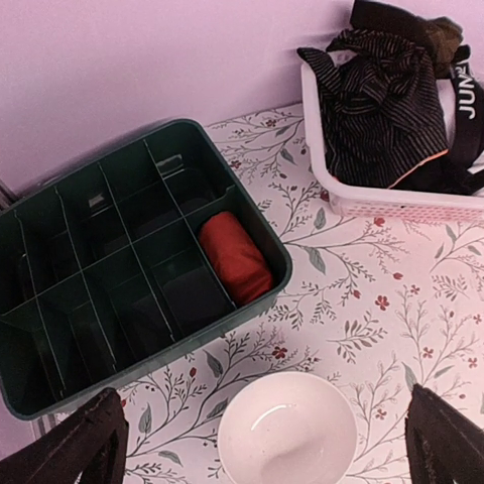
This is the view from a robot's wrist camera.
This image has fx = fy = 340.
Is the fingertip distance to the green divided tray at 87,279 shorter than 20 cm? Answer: Nope
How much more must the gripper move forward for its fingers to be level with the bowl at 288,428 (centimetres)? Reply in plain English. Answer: The approach-axis offset between the TCP and the bowl at 288,428 is 12.5 cm.
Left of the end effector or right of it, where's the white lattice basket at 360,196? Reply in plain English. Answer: The lateral correction needed for the white lattice basket at 360,196 is to the right.
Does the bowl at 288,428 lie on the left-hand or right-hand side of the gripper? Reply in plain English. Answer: The lateral correction needed for the bowl at 288,428 is to the right.
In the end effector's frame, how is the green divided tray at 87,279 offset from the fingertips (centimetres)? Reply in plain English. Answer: The fingertips will meet the green divided tray at 87,279 after a gripper-frame move of 17.7 cm left, 8.4 cm down and 19.9 cm forward.
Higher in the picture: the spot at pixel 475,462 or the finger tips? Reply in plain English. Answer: The finger tips are higher in the picture.
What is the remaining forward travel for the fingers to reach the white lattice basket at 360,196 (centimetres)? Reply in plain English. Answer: The white lattice basket at 360,196 lies ahead of the gripper tips, along the gripper axis, by 23.3 cm.
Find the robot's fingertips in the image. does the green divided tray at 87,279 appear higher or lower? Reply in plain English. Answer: The green divided tray at 87,279 is higher in the image.
